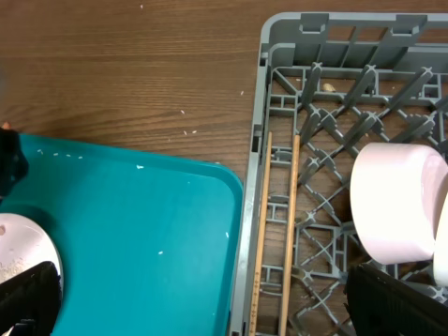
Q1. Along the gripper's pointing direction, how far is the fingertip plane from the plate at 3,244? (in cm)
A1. 25.9 centimeters

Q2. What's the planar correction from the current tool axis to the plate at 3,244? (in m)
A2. left 0.276 meters / down 0.196 meters

